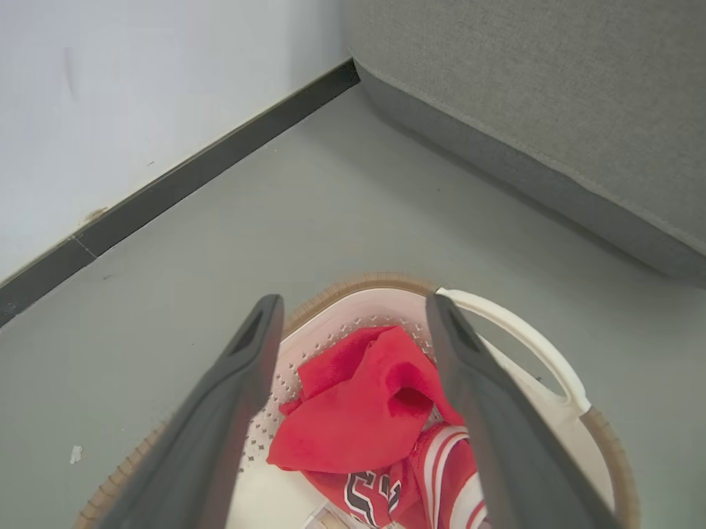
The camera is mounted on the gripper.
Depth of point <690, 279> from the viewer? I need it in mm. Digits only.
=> 344
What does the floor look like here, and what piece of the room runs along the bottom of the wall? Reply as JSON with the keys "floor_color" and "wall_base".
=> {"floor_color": "grey", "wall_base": "dark skirting board"}
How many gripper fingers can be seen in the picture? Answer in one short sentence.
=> Two gripper fingers can be seen.
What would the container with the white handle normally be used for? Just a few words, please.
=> Holding or carrying laundry
